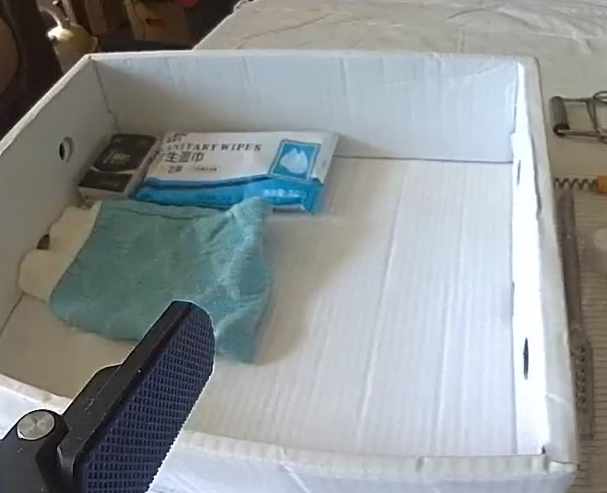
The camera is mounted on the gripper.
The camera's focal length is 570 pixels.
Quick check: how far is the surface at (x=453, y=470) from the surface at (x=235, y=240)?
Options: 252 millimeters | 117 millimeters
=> 252 millimeters
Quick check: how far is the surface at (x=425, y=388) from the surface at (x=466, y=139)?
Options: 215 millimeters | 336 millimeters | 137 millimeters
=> 215 millimeters
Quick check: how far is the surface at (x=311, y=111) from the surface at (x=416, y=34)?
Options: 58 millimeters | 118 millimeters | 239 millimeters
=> 239 millimeters
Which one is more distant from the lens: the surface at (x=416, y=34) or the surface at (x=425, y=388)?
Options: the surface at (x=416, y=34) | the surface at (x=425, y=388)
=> the surface at (x=416, y=34)
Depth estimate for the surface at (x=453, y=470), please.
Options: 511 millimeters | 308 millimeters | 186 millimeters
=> 186 millimeters
